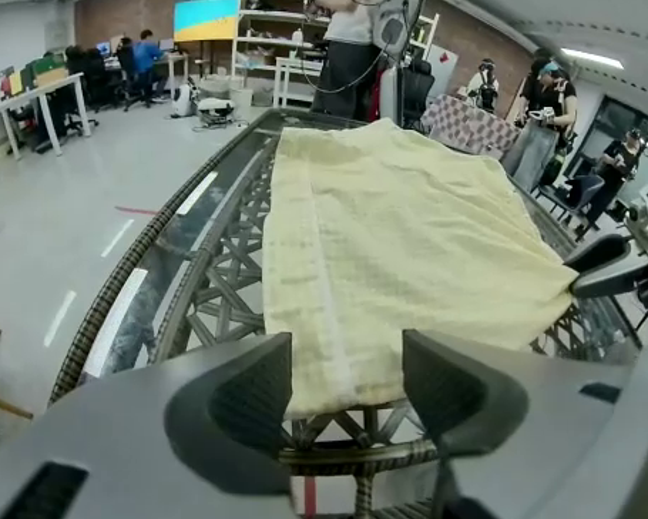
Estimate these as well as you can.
**Which is closer to where the photo was taken from, the surface at column 201, row 123 or the surface at column 452, row 261?**
the surface at column 452, row 261

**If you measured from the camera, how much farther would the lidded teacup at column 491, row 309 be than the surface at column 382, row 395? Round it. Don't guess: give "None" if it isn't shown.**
None

